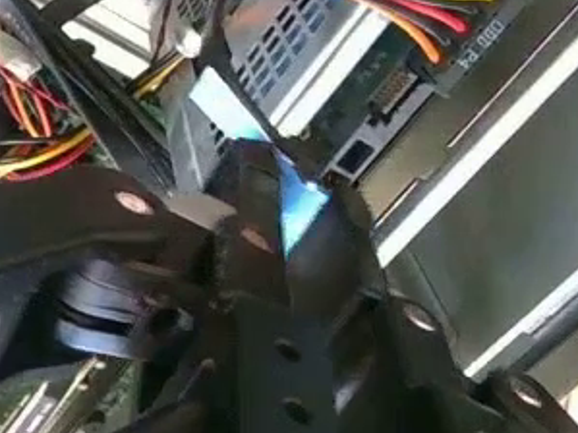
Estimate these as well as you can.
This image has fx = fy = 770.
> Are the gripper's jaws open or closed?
The jaws look closed or nearly closed, with their tips close together around a shiny bluish piece.
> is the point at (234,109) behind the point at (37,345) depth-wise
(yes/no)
yes
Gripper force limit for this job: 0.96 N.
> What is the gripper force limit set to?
The gripper force limit is set to 0.96 N.
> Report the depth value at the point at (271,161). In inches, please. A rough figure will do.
6
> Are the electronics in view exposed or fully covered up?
They are exposed, with wires and parts of circuit boards showing.
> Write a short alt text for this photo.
A black robotic gripper in front of computer hardware, with colored wires and metal parts around it.
